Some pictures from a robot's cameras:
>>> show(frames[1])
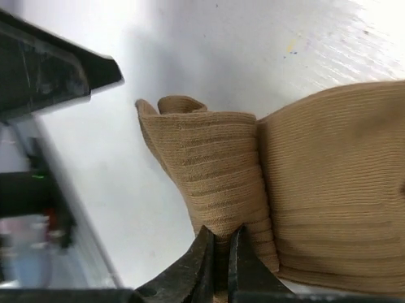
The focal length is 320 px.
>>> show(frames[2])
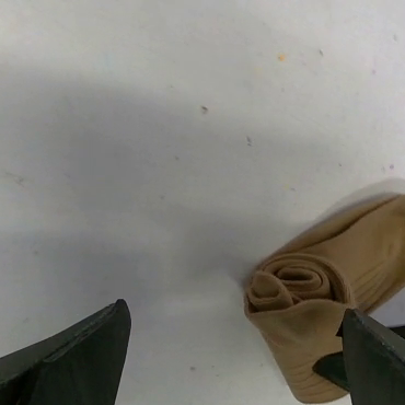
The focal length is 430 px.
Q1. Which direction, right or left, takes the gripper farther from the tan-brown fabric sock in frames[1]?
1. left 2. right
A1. 1

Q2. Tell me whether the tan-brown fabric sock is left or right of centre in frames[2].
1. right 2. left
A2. 1

